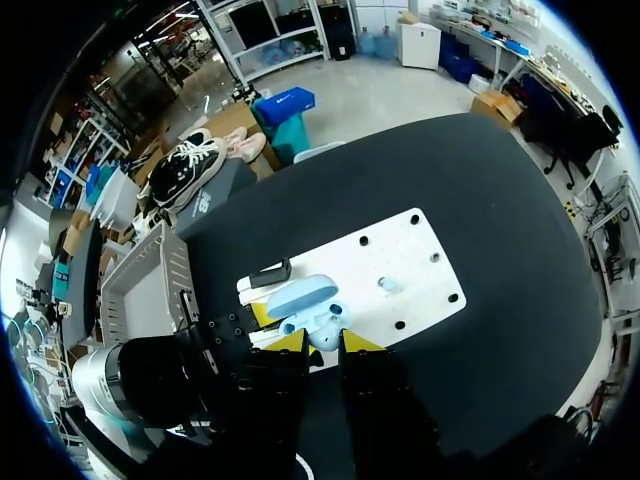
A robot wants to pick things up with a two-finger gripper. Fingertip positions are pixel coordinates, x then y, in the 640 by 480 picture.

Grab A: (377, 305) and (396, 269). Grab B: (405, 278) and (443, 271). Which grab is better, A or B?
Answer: A

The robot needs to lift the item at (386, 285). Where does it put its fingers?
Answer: [[374, 279], [398, 294]]

